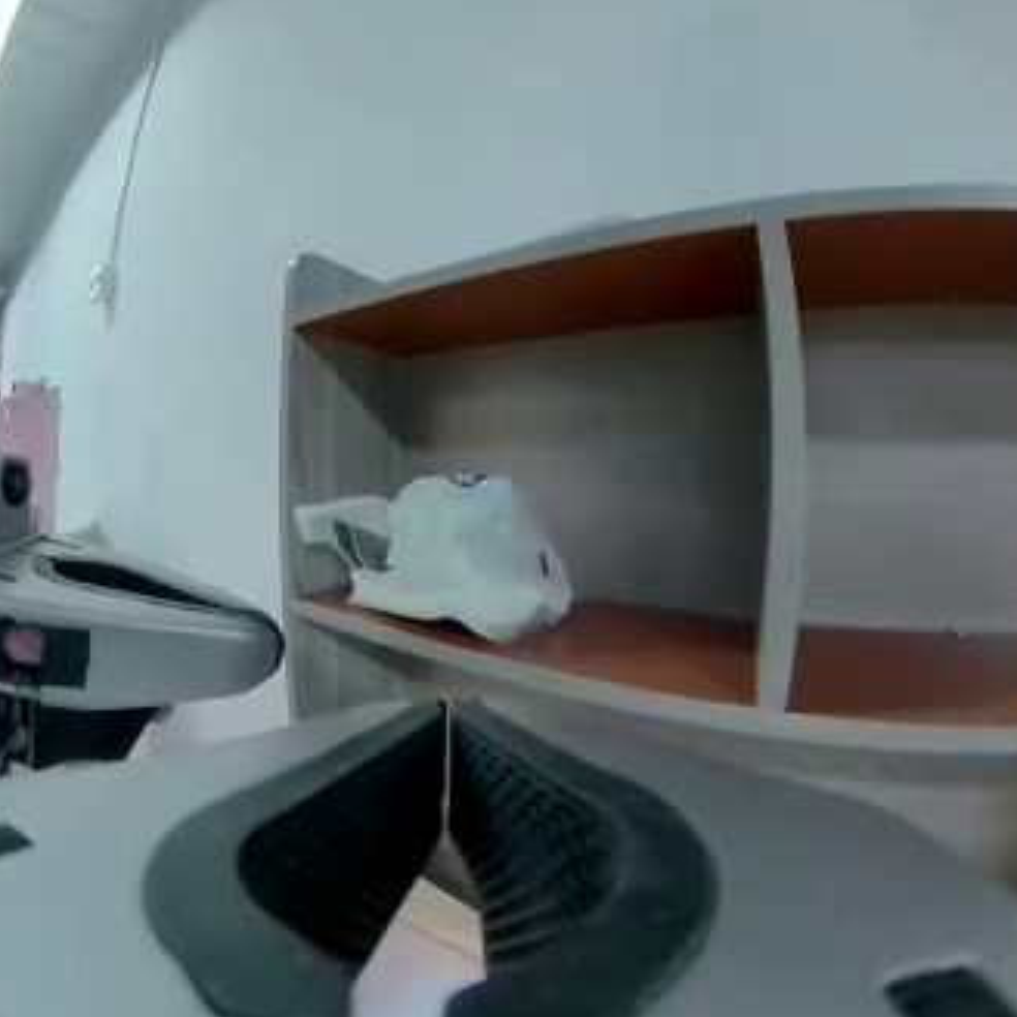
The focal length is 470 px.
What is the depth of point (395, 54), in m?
0.462
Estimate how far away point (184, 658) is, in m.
0.129
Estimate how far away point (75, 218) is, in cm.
137.1
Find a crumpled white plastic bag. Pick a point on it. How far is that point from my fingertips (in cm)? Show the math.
Where the fingertips would meet: at (429, 698), depth ~ 10.7 cm
Crumpled white plastic bag: at (448, 556), depth ~ 25.3 cm
Forward = object depth - fingertip depth = 25.3 - 10.7 = 14.6 cm
Right of the fingertips ~ 0.1 cm
Down from the fingertips ~ -1.0 cm
Total distance = sqrt(forward**2 + right**2 + down**2) = sqrt(14.6**2 + 0.1**2 + (-1.0)**2) = 14.6 cm
